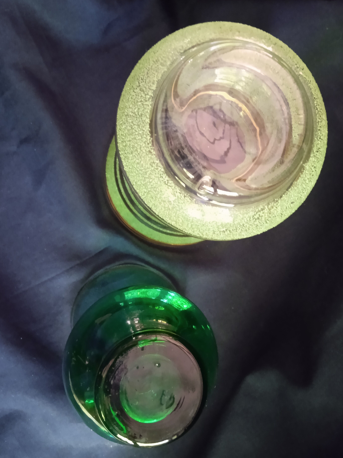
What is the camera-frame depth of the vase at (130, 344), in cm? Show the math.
Opposite edges: (137, 264), (137, 446)
Physical size across the view ≈ 10.6 cm
Size in the image = 446 - 264 = 182 px
Focal length ≈ 420 px
Distance from the camera = focal length * physical size / size in the image = 420 * 10.6 / 182 = 24.5 cm
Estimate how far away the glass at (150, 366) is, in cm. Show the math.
Opposite edges: (140, 264), (140, 447)
Physical size across the view ≈ 10.6 cm
Size in the image = 447 - 264 = 183 px
Distance from the camera = focal length * physical size / size in the image = 420 * 10.6 / 183 = 24.3 cm
